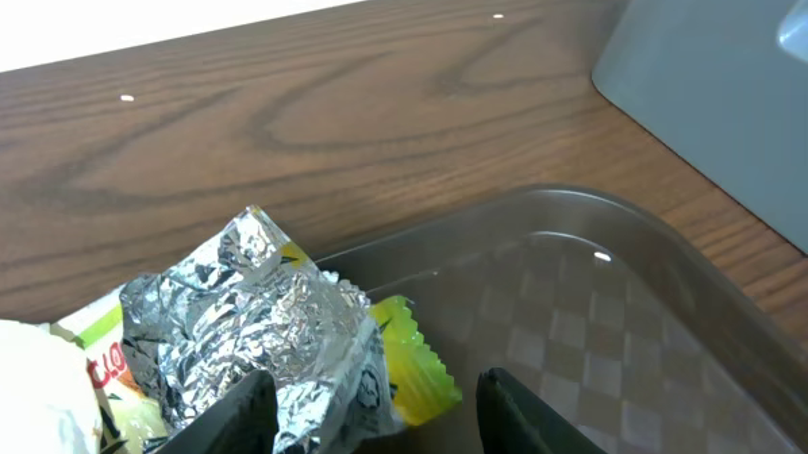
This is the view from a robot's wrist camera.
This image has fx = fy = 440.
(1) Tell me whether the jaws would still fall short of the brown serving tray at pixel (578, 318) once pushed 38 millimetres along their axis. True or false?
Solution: True
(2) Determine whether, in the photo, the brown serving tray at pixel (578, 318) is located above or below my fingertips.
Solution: Above
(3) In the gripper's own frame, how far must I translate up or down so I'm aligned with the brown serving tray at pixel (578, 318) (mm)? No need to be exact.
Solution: 23 down
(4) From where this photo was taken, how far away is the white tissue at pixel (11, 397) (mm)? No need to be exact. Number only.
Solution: 110
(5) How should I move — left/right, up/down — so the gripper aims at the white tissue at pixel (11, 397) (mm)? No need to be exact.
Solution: 92 to the left and 13 down
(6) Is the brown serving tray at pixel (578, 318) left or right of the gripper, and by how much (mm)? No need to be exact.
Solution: 73 to the right
